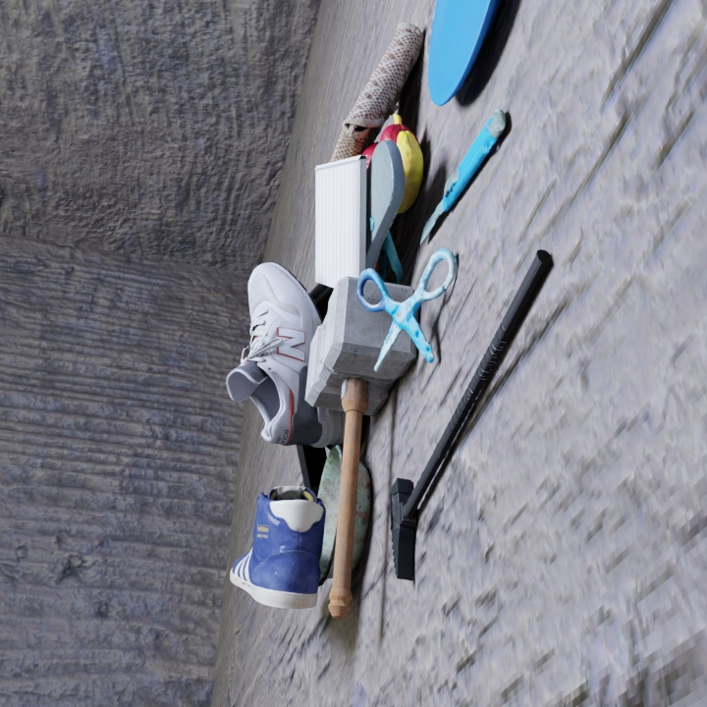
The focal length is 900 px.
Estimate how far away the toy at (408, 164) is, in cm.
100.1
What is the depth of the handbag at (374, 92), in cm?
109.5
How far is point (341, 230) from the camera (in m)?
1.016
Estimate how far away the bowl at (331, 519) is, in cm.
100.5
